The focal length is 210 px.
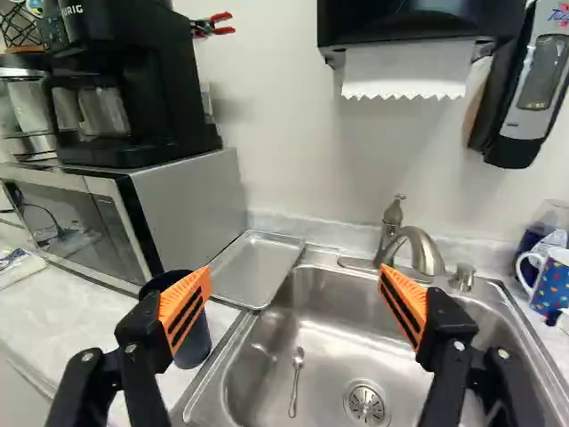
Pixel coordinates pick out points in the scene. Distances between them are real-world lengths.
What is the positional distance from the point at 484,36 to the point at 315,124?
1.276 ft

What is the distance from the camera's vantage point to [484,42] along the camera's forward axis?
1.010ft

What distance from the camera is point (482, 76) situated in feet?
1.492

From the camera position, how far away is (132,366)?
0.312 feet

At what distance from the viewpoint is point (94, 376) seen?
9.5cm

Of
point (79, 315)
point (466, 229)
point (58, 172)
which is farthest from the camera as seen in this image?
point (466, 229)

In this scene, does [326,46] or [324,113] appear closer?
[326,46]

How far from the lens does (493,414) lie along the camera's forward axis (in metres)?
0.087

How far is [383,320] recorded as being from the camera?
612mm

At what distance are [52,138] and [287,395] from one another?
85.2cm

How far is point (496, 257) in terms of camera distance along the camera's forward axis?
0.580 meters

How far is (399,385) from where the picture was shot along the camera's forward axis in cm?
53.3

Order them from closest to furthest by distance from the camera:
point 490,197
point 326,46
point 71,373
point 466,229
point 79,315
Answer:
1. point 71,373
2. point 326,46
3. point 79,315
4. point 490,197
5. point 466,229

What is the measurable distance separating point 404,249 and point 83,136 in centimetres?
90.1

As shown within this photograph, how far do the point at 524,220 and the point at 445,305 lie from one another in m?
0.673

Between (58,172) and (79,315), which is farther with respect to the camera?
(79,315)

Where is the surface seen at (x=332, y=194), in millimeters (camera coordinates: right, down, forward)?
(128, -92, 691)

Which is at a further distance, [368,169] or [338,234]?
[338,234]

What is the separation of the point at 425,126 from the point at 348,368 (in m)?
0.669

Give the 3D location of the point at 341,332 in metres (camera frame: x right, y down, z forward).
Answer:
(0.151, 0.336, 0.649)

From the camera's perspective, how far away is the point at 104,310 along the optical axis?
19.80 inches

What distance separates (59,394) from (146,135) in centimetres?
53.3

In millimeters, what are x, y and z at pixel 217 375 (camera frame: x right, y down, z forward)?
(-134, 273, 375)
